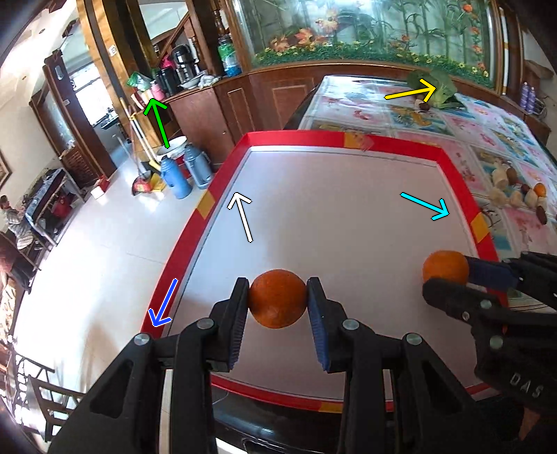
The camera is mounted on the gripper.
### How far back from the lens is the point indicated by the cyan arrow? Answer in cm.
Estimated at 15.9 centimeters.

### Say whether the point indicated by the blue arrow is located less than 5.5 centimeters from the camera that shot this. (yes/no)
No.

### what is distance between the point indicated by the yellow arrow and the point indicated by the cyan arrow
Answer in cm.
I'd say 37.4 centimeters.

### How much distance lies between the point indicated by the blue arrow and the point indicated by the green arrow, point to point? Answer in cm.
About 171.9 centimeters.

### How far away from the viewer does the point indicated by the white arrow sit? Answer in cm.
The camera is 20.9 centimeters from the point indicated by the white arrow.

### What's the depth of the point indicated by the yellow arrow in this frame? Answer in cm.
Looks like 29.4 centimeters.

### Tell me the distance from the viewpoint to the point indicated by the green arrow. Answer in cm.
Looks like 119.7 centimeters.

